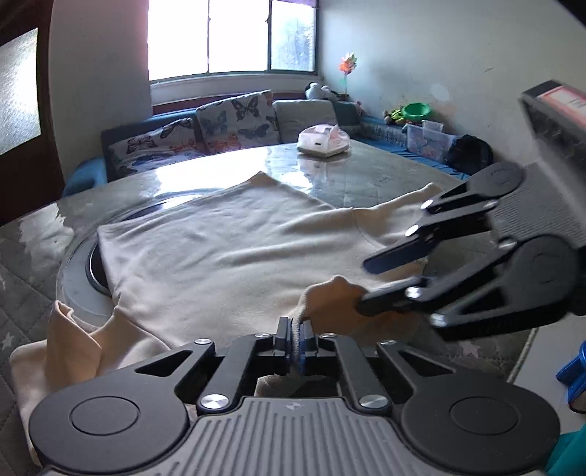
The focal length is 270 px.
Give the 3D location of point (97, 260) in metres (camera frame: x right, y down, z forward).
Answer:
(-0.241, 0.003, 0.269)

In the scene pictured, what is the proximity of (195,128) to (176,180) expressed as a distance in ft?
4.875

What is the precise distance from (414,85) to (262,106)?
1404 millimetres

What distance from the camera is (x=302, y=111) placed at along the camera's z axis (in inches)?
79.17

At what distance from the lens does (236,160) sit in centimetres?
57.4

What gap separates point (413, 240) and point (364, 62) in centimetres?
297.8

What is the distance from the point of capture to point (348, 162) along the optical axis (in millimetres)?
565

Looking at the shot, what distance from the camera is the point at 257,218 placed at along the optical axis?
0.338 metres

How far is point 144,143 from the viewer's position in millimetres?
1462

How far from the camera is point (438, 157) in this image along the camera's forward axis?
1826mm

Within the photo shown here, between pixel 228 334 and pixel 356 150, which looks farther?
pixel 356 150

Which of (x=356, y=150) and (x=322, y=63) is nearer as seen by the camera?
(x=356, y=150)

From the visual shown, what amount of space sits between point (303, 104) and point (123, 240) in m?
2.149

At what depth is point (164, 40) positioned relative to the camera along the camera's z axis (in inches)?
69.29

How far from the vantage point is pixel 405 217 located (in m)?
0.331

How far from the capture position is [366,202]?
38.9 centimetres

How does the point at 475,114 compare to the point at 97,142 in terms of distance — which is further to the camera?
the point at 475,114

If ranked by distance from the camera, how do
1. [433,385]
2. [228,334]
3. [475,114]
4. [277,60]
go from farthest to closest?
[277,60] > [475,114] > [228,334] > [433,385]

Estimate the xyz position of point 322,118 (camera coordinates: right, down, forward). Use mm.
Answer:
(242, -1200, 2116)

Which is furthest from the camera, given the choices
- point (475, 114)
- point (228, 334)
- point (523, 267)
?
point (475, 114)

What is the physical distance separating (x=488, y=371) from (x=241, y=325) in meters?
0.195

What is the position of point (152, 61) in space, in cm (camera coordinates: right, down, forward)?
(-135.6, -187.4, 182.1)

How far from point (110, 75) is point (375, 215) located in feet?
6.771
